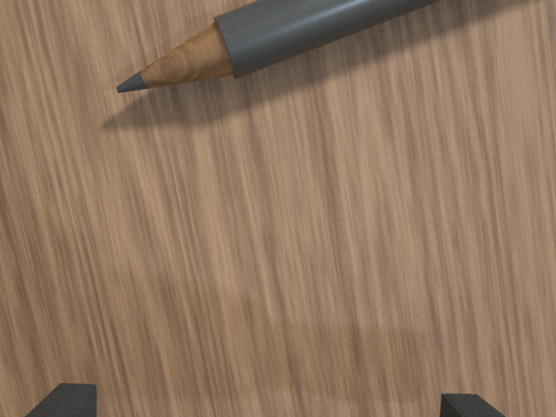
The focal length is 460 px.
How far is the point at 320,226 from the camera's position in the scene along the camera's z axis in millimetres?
124

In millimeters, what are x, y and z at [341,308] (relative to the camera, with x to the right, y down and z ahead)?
(17, 27, 127)

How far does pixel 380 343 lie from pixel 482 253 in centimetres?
3.7

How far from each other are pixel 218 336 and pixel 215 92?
65 millimetres

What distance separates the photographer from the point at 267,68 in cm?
11.8

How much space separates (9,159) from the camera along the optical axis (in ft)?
0.368

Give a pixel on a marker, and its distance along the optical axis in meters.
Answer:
[273,34], 0.103 meters

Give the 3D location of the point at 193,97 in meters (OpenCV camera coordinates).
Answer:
(-0.022, -0.029, 0.116)

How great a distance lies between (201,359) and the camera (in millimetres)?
124

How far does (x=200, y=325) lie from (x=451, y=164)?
3.16 inches

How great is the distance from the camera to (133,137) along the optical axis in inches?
4.54

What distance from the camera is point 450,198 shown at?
0.127 meters

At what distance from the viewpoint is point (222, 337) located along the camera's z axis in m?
0.124

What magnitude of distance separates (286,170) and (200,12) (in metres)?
0.046

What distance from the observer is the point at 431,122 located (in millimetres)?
124

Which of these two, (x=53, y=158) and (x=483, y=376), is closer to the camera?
(x=53, y=158)
